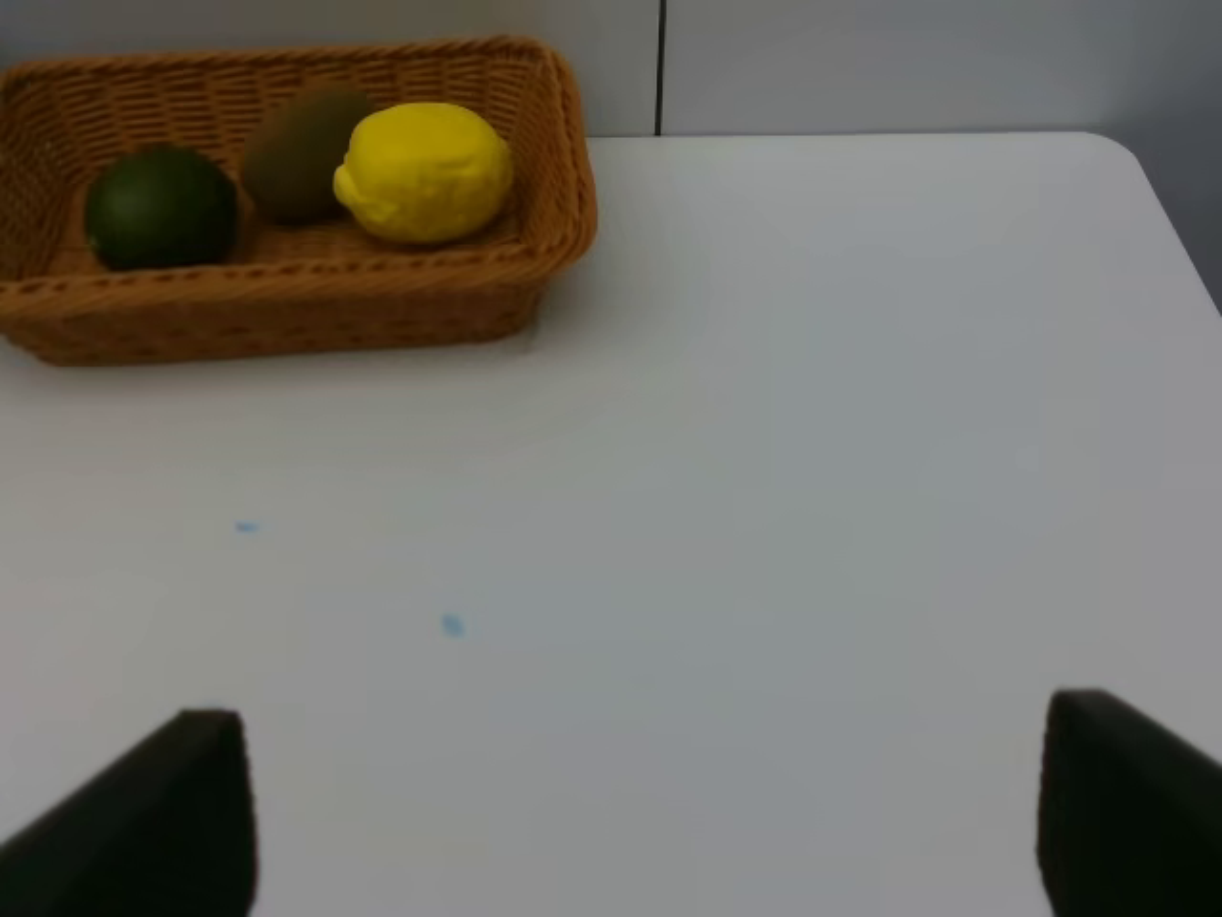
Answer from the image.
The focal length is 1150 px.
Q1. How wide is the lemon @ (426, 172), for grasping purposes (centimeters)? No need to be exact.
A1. Somewhere near 8 centimeters.

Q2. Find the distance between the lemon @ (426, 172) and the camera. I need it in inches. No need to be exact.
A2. The lemon @ (426, 172) sits about 21 inches away.

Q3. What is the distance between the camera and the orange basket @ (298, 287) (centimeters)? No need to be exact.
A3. Roughly 48 centimeters.

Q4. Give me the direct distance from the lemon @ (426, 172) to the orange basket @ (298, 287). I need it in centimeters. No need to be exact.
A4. 10 centimeters

